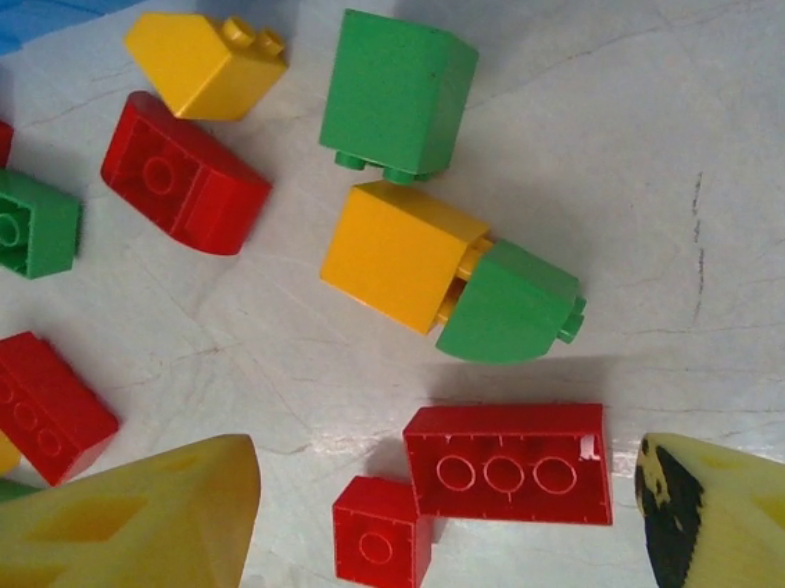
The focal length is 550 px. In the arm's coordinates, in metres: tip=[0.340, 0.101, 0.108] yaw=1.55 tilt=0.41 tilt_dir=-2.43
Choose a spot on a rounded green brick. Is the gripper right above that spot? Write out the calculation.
Rounded green brick: at (506, 304)
Going straight down, the gripper lands at: (508, 345)
Error right in the picture ≈ 0.000 m
Error up in the picture ≈ 0.012 m
Picture right, in the arm's axes = (cos(yaw), sin(yaw)) = (cos(1.55), sin(1.55)) = (0.021, 1.000)
Picture up, in the arm's axes = (-sin(yaw), cos(yaw)) = (-1.000, 0.021)
Move = error right * picture right + error up * picture up = 0.000 * (0.021, 1.000) + 0.012 * (-1.000, 0.021) = (-0.012, 0.000) m
New position = tip + move = (0.340, 0.101) + (-0.012, 0.000) = (0.328, 0.101) m
Distance to move = sqrt((-0.012)^2 + 0.000^2) = 0.012 m
Lined up (within 0.02 m)? 0.012 < 0.02, so yes
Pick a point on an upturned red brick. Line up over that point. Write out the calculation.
Upturned red brick: at (506, 465)
Going straight down, the gripper lands at: (508, 345)
Error right in the picture ≈ -0.003 m
Error up in the picture ≈ -0.046 m
Picture right, in the arm's axes = (cos(yaw), sin(yaw)) = (cos(1.55), sin(1.55)) = (0.021, 1.000)
Picture up, in the arm's axes = (-sin(yaw), cos(yaw)) = (-1.000, 0.021)
Move = error right * picture right + error up * picture up = -0.003 * (0.021, 1.000) + (-0.046) * (-1.000, 0.021) = (0.046, -0.004) m
New position = tip + move = (0.340, 0.101) + (0.046, -0.004) = (0.386, 0.097) m
Distance to move = sqrt(0.046^2 + (-0.004)^2) = 0.046 m
Lined up already (within 0.02 m)? 0.046 >= 0.02, so no
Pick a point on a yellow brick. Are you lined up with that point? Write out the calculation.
Yellow brick: at (404, 257)
Going straight down, the gripper lands at: (508, 345)
Error right in the picture ≈ -0.031 m
Error up in the picture ≈ 0.024 m
Picture right, in the arm's axes = (cos(yaw), sin(yaw)) = (cos(1.55), sin(1.55)) = (0.021, 1.000)
Picture up, in the arm's axes = (-sin(yaw), cos(yaw)) = (-1.000, 0.021)
Move = error right * picture right + error up * picture up = -0.031 * (0.021, 1.000) + 0.024 * (-1.000, 0.021) = (-0.025, -0.030) m
New position = tip + move = (0.340, 0.101) + (-0.025, -0.030) = (0.315, 0.071) m
Distance to move = sqrt((-0.025)^2 + (-0.030)^2) = 0.039 m
Lined up (within 0.02 m)? 0.039 >= 0.02, so no
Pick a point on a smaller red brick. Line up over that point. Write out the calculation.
Smaller red brick: at (377, 533)
Going straight down, the gripper lands at: (508, 345)
Error right in the picture ≈ -0.048 m
Error up in the picture ≈ -0.078 m
Picture right, in the arm's axes = (cos(yaw), sin(yaw)) = (cos(1.55), sin(1.55)) = (0.021, 1.000)
Picture up, in the arm's axes = (-sin(yaw), cos(yaw)) = (-1.000, 0.021)
Move = error right * picture right + error up * picture up = -0.048 * (0.021, 1.000) + (-0.078) * (-1.000, 0.021) = (0.077, -0.050) m
New position = tip + move = (0.340, 0.101) + (0.077, -0.050) = (0.417, 0.051) m
Distance to move = sqrt(0.077^2 + (-0.050)^2) = 0.092 m
Lined up already (within 0.02 m)? 0.092 >= 0.02, so no
